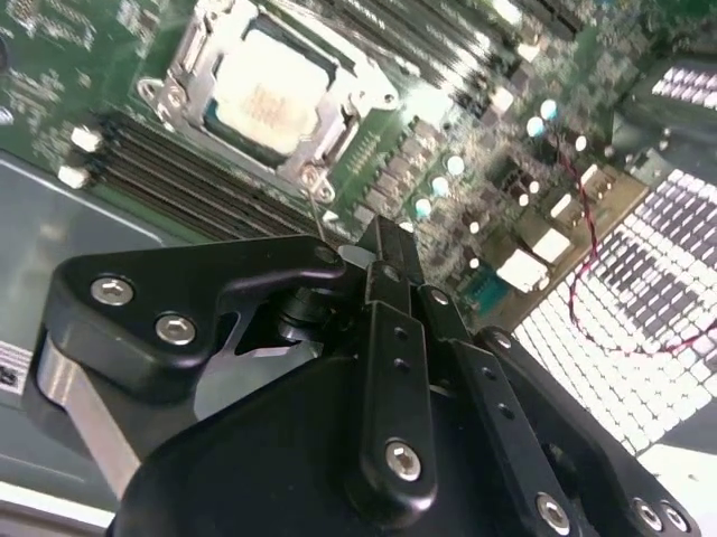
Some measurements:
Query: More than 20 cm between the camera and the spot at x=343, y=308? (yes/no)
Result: No
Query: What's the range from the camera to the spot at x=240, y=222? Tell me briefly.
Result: Roughly 23.8 cm.
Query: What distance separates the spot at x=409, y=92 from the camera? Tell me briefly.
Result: Approximately 21.0 cm.
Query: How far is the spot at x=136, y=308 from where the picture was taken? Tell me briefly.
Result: About 7.0 cm from the camera.
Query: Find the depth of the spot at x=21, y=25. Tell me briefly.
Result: 18.9 cm from the camera.
